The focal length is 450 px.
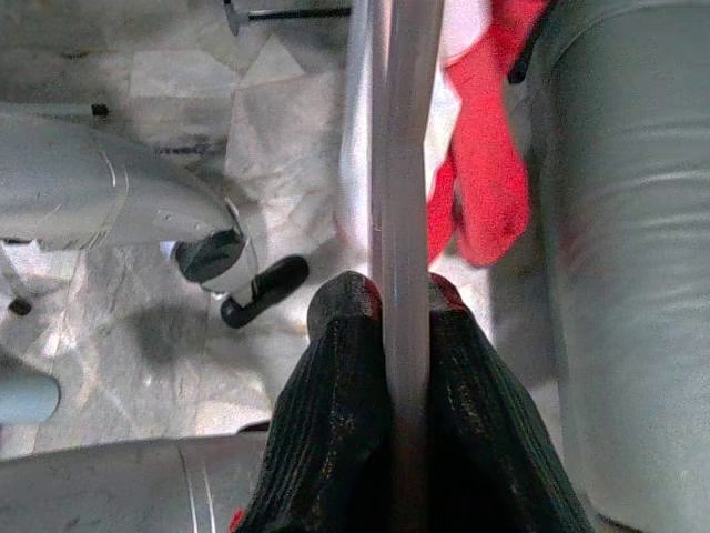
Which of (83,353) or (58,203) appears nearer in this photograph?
(58,203)

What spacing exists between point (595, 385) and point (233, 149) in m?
0.78

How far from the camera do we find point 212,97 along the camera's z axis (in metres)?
0.97

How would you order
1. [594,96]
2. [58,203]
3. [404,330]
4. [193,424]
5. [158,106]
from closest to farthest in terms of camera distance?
[404,330]
[58,203]
[594,96]
[193,424]
[158,106]

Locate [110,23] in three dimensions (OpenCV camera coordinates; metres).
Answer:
(-0.598, -0.588, 1.082)

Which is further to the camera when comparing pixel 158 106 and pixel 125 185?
pixel 158 106

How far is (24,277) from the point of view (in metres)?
0.88

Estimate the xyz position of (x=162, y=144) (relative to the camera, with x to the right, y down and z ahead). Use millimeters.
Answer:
(-409, -253, 943)

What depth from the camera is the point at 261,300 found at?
2.531 feet

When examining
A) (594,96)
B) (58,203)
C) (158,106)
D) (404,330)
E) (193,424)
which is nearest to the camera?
(404,330)

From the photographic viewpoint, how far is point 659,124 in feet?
1.39

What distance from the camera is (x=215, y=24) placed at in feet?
3.42

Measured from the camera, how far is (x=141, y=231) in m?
0.40

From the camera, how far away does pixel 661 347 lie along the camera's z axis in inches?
14.55

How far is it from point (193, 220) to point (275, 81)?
0.63 metres

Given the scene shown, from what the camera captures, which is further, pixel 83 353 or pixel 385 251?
pixel 83 353

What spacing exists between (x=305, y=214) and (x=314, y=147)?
150 mm

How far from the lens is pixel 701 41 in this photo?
448mm

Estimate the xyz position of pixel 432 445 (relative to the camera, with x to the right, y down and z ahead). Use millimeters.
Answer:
(11, 26, 63)

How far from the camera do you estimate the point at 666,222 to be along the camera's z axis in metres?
0.39

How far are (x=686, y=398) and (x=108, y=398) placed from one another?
2.729ft

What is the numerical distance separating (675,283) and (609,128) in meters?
0.17

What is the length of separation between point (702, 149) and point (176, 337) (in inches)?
31.01
